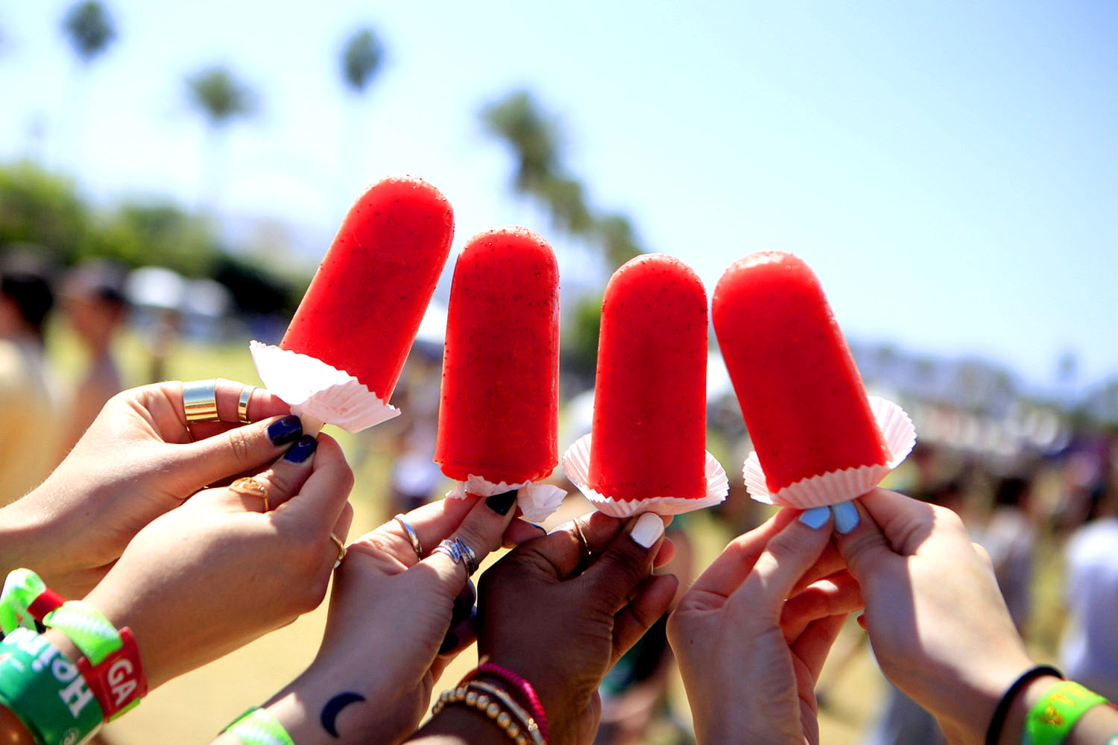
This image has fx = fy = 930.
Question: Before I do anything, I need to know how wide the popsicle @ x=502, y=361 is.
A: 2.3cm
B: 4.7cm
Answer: B

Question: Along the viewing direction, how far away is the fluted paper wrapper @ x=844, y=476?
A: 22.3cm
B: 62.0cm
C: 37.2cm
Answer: C

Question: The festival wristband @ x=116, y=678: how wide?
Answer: 2.3cm.

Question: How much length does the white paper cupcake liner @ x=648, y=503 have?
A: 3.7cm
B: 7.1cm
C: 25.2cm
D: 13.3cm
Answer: B

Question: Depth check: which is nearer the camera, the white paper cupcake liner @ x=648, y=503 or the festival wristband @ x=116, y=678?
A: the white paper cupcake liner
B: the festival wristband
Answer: B

